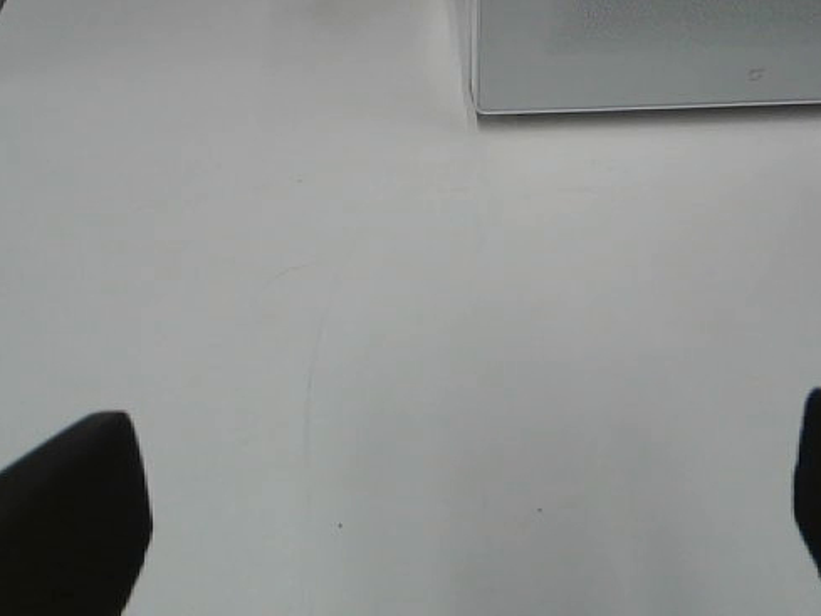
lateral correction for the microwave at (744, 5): Right.
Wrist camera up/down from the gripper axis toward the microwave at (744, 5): Up.
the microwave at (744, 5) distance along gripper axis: 16.3 inches.
